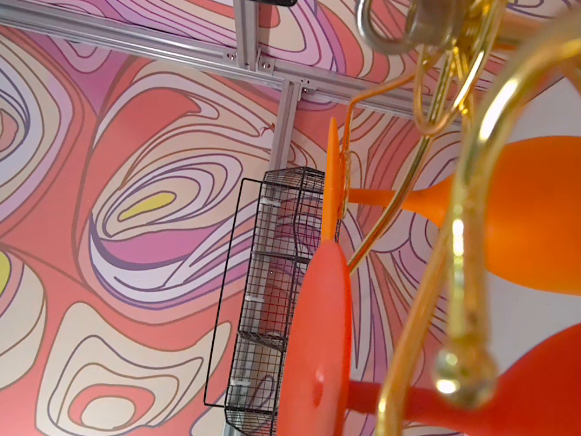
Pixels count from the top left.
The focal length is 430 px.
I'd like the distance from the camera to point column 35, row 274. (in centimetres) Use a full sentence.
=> In camera coordinates, point column 35, row 274 has a depth of 71.7 centimetres.
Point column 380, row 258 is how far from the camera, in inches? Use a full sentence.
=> The estimated depth of point column 380, row 258 from the camera is 29.9 inches.
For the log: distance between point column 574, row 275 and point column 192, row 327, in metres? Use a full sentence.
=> From point column 574, row 275 to point column 192, row 327 it is 0.613 metres.
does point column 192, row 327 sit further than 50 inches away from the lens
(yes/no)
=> No.
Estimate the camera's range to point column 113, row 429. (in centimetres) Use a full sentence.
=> Seen from the camera, point column 113, row 429 lies at a depth of 69.0 centimetres.
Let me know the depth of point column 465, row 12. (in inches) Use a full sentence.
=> Point column 465, row 12 lies at roughly 4.4 inches from the camera.
